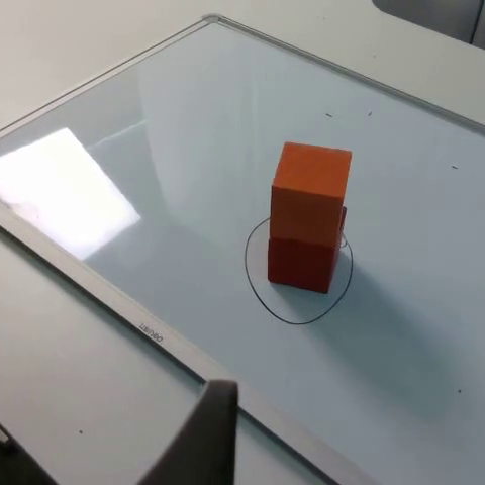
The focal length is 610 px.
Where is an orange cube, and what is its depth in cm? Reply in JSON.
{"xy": [310, 193], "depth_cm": 40.8}
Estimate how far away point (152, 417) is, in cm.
41.2
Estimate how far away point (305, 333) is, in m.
0.454
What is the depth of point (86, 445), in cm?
40.0
